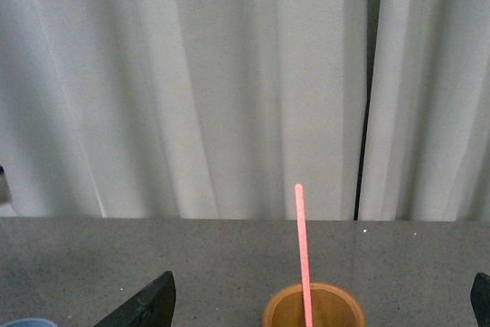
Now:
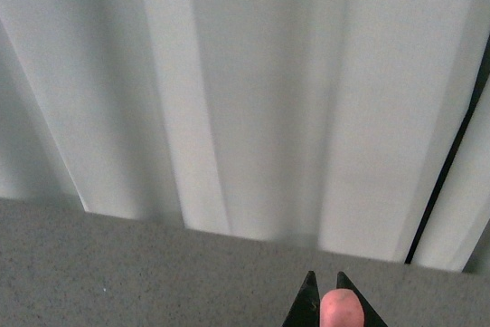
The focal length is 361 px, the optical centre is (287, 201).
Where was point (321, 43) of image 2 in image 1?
[268, 68]
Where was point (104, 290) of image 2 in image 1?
[130, 260]
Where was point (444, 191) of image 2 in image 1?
[365, 159]
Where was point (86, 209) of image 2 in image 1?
[104, 215]
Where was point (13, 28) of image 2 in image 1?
[66, 78]
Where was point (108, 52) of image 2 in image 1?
[127, 90]
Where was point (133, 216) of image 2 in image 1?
[141, 215]
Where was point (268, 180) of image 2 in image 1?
[244, 169]
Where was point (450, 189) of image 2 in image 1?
[368, 156]
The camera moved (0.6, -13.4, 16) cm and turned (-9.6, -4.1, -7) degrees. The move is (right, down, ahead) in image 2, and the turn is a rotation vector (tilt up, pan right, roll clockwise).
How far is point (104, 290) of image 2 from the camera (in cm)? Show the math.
Same point in image 1: (130, 260)
Lens distortion: small
Corrected for the turn = (130, 260) rotated by (9.6, 4.1, 7) degrees = (159, 181)
Disparity in y = 181 - 290 = -109 px
Pixels from centre = 181 - 201 = -20 px
Depth = (focal length · move down - pixels from centre · move ahead) / disparity = (361 · (-13.4) - (-20) · 16) / (-109) = (-4837.4 - (-320)) / (-109) = -4517.4 / (-109) = 41.4 cm
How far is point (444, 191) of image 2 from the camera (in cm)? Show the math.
Same point in image 1: (365, 159)
Lens distortion: small
Corrected for the turn = (365, 159) rotated by (9.6, 4.1, 7) degrees = (404, 107)
Disparity in y = 107 - 191 = -84 px
Pixels from centre = 107 - 201 = -94 px
Depth = (focal length · move down - pixels from centre · move ahead) / disparity = (361 · (-13.4) - (-94) · 16) / (-84) = (-4837.4 - (-1504)) / (-84) = -3333.4 / (-84) = 39.7 cm
